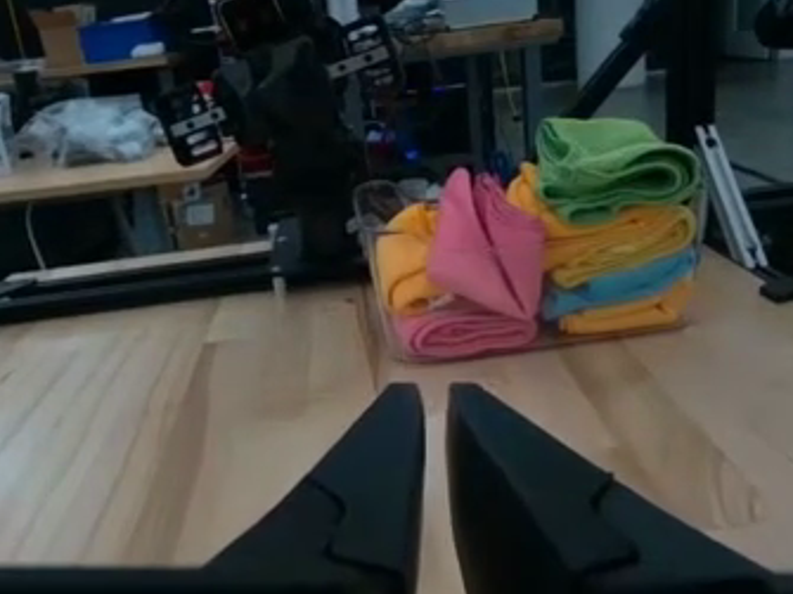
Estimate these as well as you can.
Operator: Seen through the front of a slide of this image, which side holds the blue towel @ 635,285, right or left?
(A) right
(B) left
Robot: (A) right
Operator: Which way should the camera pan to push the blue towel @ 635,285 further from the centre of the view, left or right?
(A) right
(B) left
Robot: (B) left
